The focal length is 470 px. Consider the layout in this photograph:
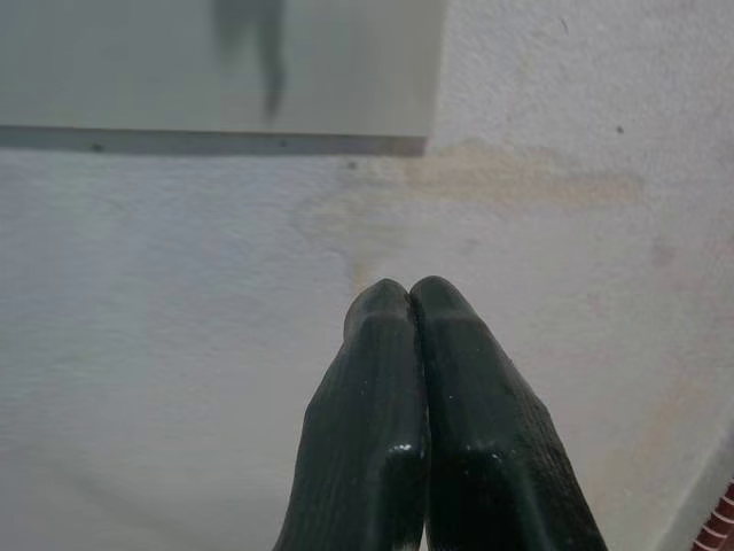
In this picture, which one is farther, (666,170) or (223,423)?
(223,423)

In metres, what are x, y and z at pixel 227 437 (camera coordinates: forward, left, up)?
(0.296, 0.088, -0.107)

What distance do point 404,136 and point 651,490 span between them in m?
0.356

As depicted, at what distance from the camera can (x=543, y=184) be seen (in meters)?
0.234

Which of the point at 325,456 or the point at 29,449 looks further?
the point at 29,449

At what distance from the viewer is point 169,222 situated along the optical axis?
22.1cm

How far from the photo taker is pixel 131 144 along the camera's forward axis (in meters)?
0.202

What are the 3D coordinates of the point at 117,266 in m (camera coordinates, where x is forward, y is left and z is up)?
(0.230, 0.123, 0.001)

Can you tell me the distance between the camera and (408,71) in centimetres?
20.0

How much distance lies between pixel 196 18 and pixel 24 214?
0.119m

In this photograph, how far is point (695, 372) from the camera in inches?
12.24

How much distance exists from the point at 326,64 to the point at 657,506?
0.426 meters

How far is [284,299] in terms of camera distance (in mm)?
249

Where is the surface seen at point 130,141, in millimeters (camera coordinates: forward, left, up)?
(201, 102, 55)

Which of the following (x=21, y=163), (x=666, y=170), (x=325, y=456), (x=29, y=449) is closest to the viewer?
(x=325, y=456)

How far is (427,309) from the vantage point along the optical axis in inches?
3.28

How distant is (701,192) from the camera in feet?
0.806

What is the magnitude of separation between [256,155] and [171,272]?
0.248 feet

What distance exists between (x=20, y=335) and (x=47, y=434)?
0.074m

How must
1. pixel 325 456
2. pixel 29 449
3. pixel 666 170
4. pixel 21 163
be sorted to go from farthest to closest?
pixel 29 449 > pixel 666 170 > pixel 21 163 > pixel 325 456

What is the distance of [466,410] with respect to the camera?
0.203 feet

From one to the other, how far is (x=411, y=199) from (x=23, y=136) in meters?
0.170
